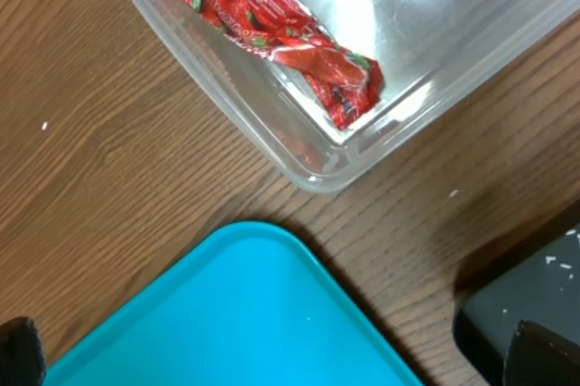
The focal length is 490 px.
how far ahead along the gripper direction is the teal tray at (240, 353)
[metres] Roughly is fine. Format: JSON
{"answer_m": 0.19}
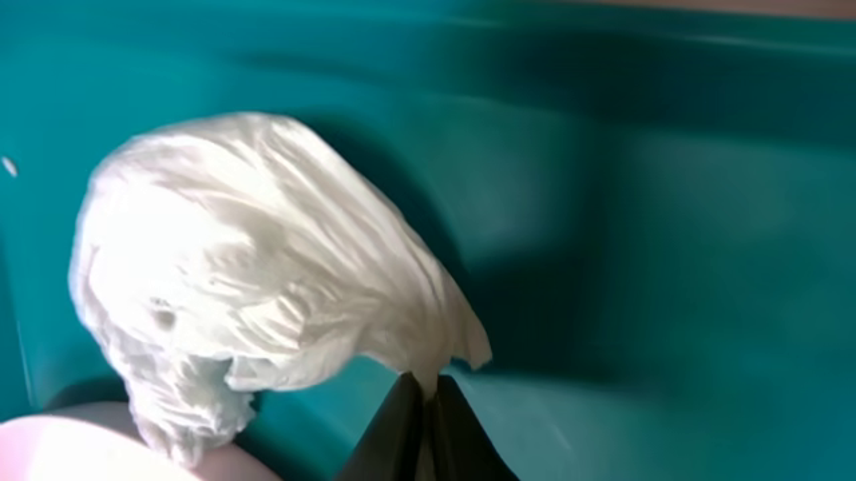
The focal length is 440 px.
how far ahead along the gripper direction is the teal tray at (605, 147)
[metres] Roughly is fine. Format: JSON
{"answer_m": 0.01}
